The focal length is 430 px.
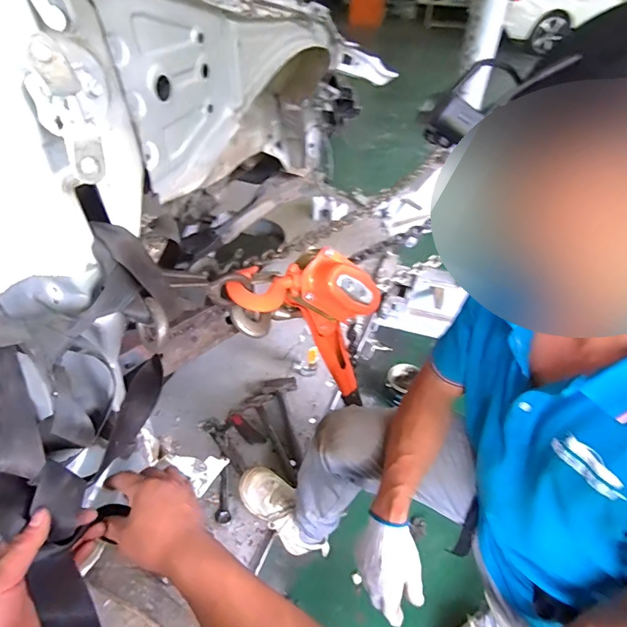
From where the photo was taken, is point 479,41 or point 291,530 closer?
point 291,530

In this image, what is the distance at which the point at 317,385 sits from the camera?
4.398 ft

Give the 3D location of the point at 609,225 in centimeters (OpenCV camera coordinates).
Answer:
(31.2, -9.4, 45.1)

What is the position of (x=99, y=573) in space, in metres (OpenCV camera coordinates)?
(-0.449, 0.545, 0.895)

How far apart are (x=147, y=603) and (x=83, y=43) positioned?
3.197 feet

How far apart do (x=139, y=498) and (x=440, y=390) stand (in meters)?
0.467

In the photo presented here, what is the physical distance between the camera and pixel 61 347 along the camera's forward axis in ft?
1.432

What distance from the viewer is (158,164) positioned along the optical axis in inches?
20.52

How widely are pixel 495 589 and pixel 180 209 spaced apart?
1.040m

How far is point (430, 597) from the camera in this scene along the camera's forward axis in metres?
1.316

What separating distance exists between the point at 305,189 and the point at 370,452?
105.0cm

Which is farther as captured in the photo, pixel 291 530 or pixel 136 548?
pixel 291 530

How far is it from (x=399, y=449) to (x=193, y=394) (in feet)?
2.741

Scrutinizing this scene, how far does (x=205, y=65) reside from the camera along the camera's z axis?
1.852 ft

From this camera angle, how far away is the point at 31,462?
464 millimetres

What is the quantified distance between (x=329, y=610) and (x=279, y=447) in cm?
62.0

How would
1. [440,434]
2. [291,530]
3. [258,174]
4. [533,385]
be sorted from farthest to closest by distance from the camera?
[258,174] > [291,530] > [440,434] > [533,385]

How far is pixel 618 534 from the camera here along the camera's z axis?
18.54 inches

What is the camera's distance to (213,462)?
0.814 metres

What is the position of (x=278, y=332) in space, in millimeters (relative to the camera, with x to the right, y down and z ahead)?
(-119, 66, 1455)

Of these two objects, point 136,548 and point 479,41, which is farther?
point 479,41

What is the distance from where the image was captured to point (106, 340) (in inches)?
20.54

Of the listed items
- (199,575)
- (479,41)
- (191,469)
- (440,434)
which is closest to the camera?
(199,575)
